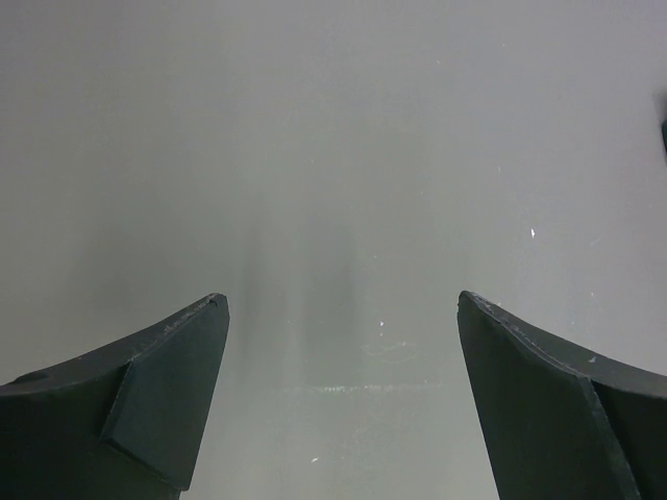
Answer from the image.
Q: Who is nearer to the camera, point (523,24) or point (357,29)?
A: Point (357,29)
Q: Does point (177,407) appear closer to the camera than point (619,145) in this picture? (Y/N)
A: Y
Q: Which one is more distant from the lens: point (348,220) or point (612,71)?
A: Point (612,71)
